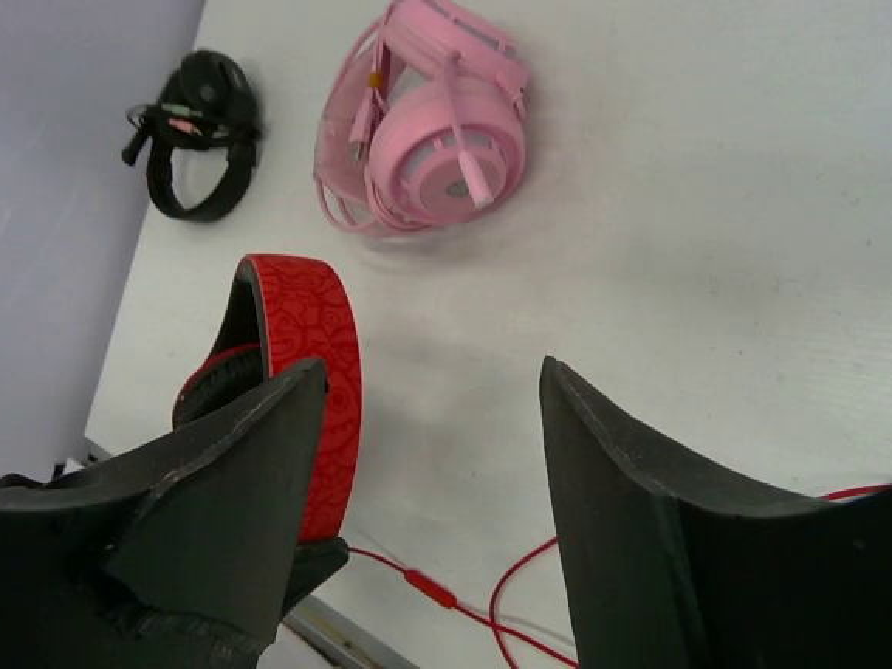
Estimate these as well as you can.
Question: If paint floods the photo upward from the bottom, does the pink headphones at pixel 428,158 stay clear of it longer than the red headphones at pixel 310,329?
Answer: yes

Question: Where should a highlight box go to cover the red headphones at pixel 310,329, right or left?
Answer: left

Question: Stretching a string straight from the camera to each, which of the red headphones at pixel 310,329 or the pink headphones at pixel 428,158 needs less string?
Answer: the red headphones

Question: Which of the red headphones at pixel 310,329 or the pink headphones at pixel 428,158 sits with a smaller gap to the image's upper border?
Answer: the pink headphones

